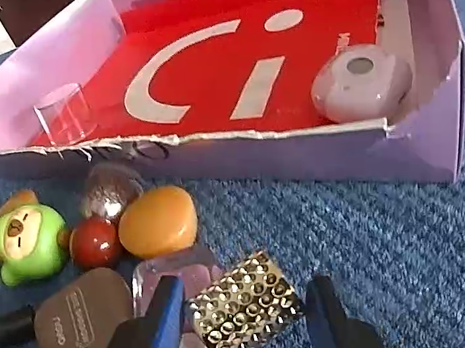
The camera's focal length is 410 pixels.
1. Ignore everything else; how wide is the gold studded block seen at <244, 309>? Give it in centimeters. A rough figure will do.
3 cm
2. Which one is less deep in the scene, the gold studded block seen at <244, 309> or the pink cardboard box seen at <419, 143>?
the gold studded block
